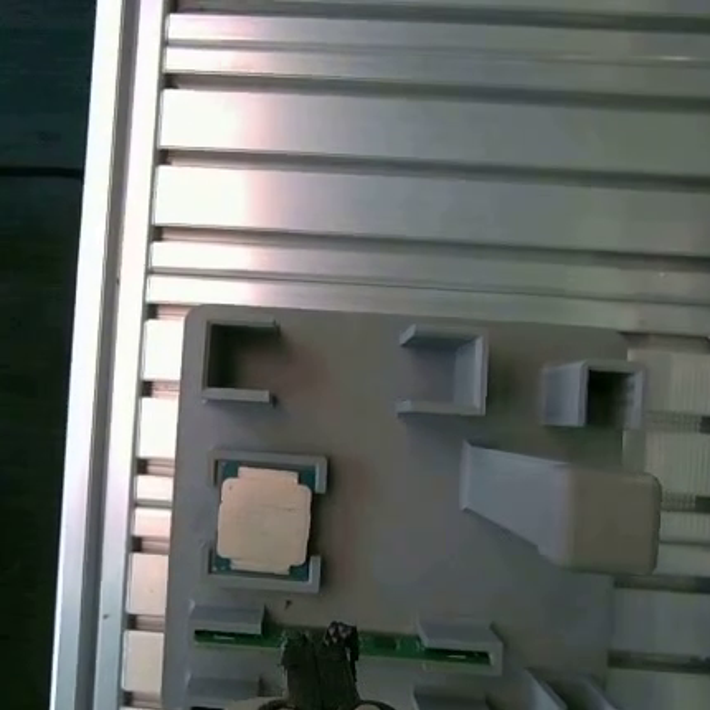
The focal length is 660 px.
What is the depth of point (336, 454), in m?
0.323
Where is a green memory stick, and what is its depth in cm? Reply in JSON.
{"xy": [382, 646], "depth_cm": 30.8}
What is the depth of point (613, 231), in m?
0.323
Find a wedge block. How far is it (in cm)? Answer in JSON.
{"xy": [563, 502], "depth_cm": 18.3}
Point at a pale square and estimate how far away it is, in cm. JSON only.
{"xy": [265, 515], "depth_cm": 31.0}
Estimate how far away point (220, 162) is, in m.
0.337
